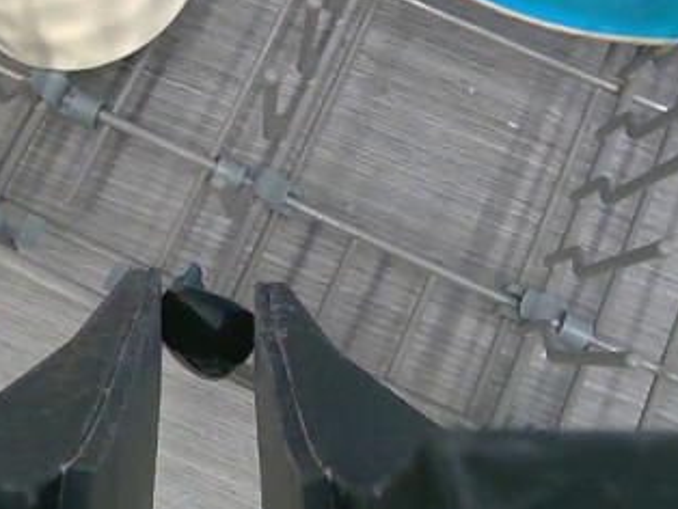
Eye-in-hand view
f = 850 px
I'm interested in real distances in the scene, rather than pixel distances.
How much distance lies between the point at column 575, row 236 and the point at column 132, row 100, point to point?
17.8 centimeters
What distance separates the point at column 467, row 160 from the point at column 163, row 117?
12.2 centimeters
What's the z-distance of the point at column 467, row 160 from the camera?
34.3 centimeters
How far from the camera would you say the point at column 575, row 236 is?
33.3 centimeters
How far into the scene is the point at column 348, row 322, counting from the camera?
32.6 centimeters
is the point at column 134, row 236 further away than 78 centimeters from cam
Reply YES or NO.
NO
